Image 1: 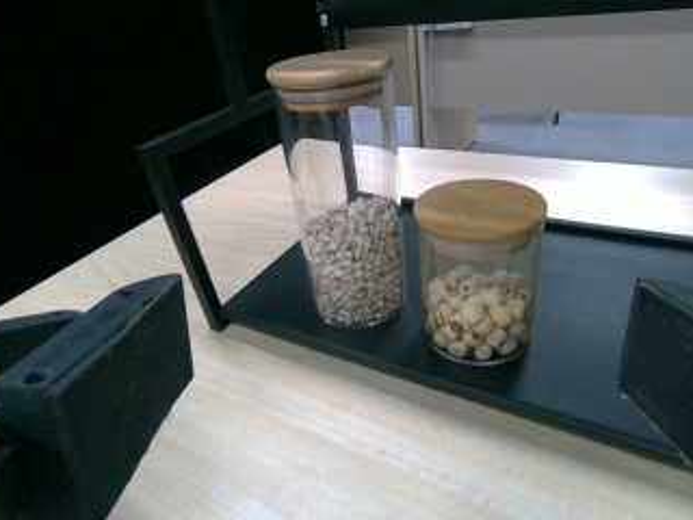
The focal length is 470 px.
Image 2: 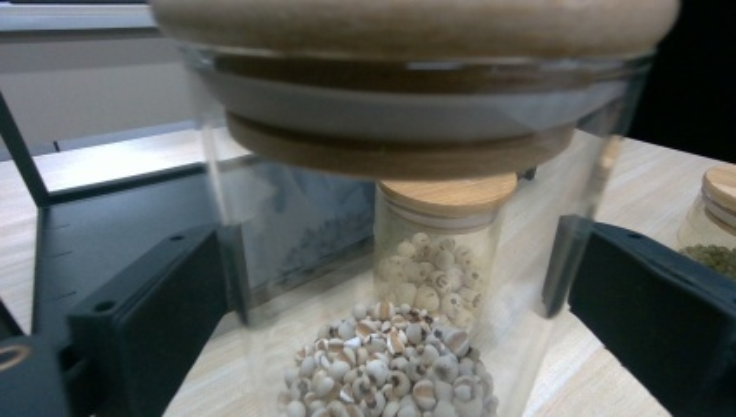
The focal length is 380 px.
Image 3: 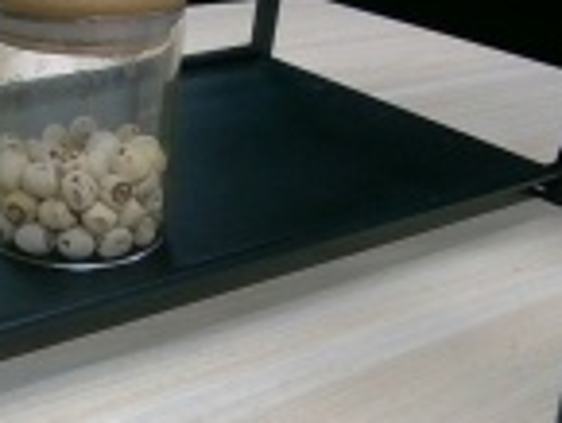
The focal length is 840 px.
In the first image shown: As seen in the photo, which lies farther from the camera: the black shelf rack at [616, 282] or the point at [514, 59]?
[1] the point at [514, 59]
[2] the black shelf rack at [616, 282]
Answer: 1
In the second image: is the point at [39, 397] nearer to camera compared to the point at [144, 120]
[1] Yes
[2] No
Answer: 1
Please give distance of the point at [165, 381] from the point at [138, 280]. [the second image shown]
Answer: 2.0 centimeters
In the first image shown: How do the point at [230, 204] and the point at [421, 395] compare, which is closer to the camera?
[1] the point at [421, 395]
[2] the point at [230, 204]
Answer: 1
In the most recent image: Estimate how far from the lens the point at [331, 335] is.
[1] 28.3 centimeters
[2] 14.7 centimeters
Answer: 1
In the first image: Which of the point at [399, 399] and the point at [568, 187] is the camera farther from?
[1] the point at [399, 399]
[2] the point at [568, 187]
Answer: 2
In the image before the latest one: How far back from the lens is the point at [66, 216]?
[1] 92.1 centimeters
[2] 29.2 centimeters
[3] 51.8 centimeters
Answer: 2
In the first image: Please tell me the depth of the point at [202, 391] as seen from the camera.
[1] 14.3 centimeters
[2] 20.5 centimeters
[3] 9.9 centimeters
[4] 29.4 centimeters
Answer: 4
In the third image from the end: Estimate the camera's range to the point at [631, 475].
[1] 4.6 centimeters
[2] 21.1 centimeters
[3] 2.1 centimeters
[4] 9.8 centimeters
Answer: 2
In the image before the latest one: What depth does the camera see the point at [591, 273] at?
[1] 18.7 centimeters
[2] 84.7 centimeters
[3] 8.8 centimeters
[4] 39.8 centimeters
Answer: 3
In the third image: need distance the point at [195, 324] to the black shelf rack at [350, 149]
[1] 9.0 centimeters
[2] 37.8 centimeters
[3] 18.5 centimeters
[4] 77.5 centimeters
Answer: 3
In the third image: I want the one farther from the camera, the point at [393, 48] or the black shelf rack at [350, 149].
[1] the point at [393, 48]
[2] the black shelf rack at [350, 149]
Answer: 1
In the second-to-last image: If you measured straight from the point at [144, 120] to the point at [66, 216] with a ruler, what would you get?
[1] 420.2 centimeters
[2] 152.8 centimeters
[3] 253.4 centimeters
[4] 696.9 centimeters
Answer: 2
